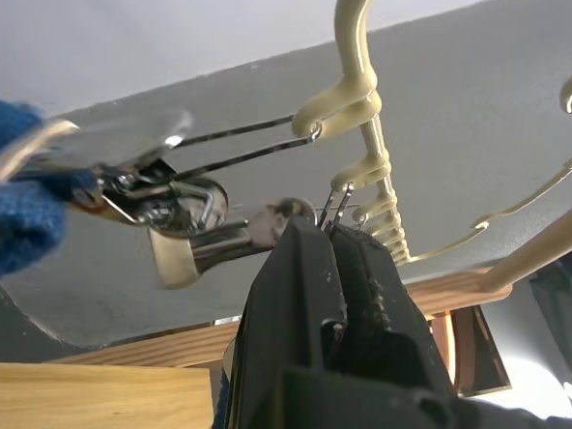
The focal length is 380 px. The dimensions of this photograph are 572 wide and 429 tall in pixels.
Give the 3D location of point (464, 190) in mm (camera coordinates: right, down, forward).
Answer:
(295, -39, 626)

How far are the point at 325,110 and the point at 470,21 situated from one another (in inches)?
29.27

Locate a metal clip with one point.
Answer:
[312,213]

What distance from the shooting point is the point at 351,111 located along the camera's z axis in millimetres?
101

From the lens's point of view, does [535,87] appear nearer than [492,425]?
No

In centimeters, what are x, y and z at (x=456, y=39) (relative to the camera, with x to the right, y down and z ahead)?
(31.1, -32.0, 68.4)

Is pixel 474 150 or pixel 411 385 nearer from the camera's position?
pixel 411 385

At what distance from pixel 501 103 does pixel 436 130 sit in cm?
12.3

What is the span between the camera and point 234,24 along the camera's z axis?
67.3cm

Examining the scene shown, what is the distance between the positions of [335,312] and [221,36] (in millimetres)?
726

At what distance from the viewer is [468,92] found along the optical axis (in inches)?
26.29

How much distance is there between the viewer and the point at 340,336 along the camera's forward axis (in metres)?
0.065

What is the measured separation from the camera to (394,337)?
0.063 metres

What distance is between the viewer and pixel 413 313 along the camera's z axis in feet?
0.226

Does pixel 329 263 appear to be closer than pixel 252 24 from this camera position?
Yes

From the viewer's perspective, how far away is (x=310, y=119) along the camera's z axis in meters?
0.104

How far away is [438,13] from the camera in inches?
27.46

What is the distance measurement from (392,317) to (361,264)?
13 mm
